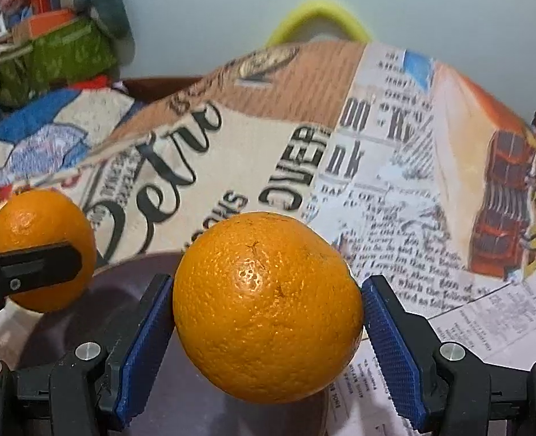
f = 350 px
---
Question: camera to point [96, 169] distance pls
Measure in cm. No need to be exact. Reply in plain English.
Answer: Point [96, 169] sits 34 cm from the camera.

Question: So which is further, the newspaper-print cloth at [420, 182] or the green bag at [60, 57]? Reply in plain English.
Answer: For the newspaper-print cloth at [420, 182] versus the green bag at [60, 57], the deeper object is the green bag.

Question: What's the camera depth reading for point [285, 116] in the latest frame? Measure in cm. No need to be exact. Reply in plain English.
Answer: From where the picture was taken, point [285, 116] in the latest frame is about 41 cm away.

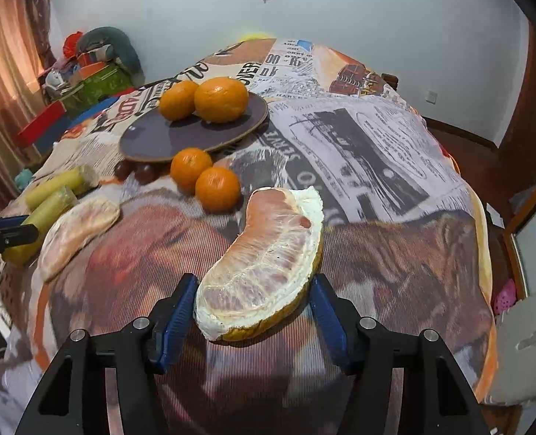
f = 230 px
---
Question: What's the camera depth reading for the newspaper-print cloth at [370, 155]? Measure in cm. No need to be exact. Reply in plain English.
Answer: From the viewpoint of this photo, the newspaper-print cloth at [370, 155] is 23 cm away.

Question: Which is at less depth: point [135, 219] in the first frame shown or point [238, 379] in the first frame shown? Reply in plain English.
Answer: Comparing how far point [135, 219] in the first frame shown and point [238, 379] in the first frame shown are from the camera, the nearer is point [238, 379] in the first frame shown.

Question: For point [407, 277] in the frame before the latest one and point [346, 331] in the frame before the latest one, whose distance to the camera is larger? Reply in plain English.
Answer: Comparing point [407, 277] in the frame before the latest one with point [346, 331] in the frame before the latest one, the object at greater depth is point [407, 277] in the frame before the latest one.

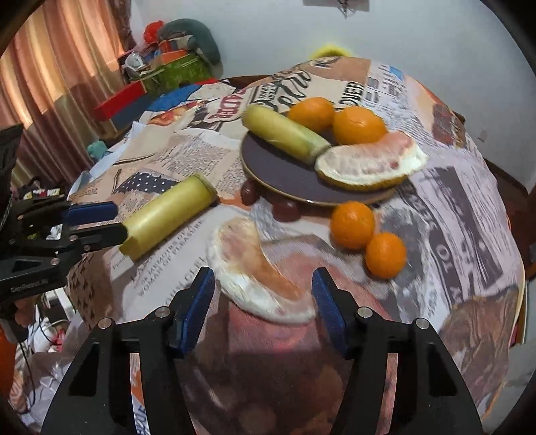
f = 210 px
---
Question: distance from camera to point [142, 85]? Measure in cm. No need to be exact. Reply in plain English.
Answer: Point [142, 85] lies at roughly 79 cm from the camera.

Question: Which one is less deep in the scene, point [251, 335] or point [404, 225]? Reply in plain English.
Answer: From the camera's viewpoint, the closer of point [251, 335] and point [404, 225] is point [251, 335].

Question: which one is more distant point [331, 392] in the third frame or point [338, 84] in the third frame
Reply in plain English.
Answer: Comparing point [338, 84] in the third frame and point [331, 392] in the third frame, the more distant object is point [338, 84] in the third frame.

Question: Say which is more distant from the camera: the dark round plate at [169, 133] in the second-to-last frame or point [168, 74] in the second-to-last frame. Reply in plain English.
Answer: Between point [168, 74] in the second-to-last frame and the dark round plate at [169, 133] in the second-to-last frame, the one that lies farther from the camera is point [168, 74] in the second-to-last frame.

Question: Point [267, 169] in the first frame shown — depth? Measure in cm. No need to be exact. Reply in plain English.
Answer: The depth of point [267, 169] in the first frame shown is 36 cm.

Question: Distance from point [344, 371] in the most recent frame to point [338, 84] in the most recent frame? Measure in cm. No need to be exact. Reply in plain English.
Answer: The distance from point [338, 84] in the most recent frame to point [344, 371] in the most recent frame is 52 cm.

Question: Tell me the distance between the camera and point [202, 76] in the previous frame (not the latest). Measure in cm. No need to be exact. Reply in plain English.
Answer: In camera coordinates, point [202, 76] in the previous frame (not the latest) has a depth of 44 cm.

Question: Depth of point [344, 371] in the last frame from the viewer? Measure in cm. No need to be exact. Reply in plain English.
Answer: The camera's distance to point [344, 371] in the last frame comes out to 10 cm.

